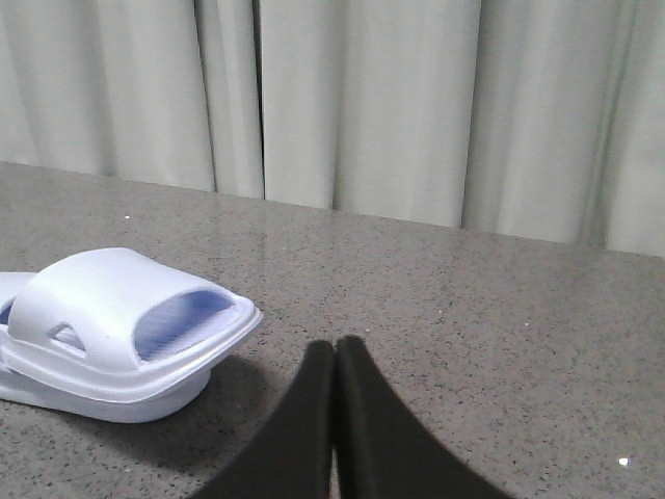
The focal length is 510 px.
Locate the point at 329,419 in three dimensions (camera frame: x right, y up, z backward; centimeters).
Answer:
(-0.1, -2.9, -8.3)

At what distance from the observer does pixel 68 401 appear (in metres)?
0.312

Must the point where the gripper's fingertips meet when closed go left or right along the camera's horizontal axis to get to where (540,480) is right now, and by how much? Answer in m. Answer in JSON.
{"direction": "right", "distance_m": 0.117}

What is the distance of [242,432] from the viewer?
317 millimetres

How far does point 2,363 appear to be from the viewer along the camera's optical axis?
31.1 cm

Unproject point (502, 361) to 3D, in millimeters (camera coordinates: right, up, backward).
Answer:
(128, -95, -396)

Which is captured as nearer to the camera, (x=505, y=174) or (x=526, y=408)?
(x=526, y=408)

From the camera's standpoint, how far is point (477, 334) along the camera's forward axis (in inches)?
16.87

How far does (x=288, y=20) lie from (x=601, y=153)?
392 mm

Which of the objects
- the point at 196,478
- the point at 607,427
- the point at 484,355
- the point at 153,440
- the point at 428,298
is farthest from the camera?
the point at 428,298

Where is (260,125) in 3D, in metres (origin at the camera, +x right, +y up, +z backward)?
(-0.100, 0.148, -0.665)

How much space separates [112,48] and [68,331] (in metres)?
0.554

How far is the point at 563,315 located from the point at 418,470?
0.441 m

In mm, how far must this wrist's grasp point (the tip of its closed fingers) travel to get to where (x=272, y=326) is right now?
313

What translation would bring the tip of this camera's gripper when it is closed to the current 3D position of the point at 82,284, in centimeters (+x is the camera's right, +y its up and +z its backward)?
(-13.9, 0.7, -16.2)

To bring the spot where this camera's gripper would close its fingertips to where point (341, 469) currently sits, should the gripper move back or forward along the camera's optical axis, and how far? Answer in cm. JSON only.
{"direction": "back", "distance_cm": 2.1}

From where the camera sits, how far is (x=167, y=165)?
72.6cm

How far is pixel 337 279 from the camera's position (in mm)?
504

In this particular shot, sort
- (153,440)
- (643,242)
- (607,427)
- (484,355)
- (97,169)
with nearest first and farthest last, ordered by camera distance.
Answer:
1. (153,440)
2. (607,427)
3. (484,355)
4. (643,242)
5. (97,169)

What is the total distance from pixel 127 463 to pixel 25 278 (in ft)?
0.518

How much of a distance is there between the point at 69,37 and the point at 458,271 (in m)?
0.593

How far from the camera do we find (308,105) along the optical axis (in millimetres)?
628

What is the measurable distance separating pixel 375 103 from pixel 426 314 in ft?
0.967

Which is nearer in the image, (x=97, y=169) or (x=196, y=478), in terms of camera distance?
(x=196, y=478)

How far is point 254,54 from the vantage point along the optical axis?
631 millimetres

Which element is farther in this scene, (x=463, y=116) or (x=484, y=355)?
(x=463, y=116)

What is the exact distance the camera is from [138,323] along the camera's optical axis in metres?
0.263
